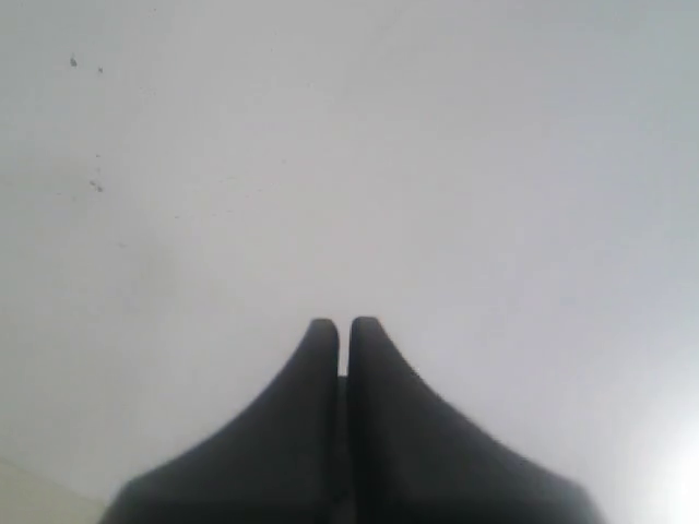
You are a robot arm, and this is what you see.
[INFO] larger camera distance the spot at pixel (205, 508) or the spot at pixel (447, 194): spot at pixel (447, 194)
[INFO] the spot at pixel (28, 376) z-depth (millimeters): 409
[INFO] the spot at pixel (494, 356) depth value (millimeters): 371
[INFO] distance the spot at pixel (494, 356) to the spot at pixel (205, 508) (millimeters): 345
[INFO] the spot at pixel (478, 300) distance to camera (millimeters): 364
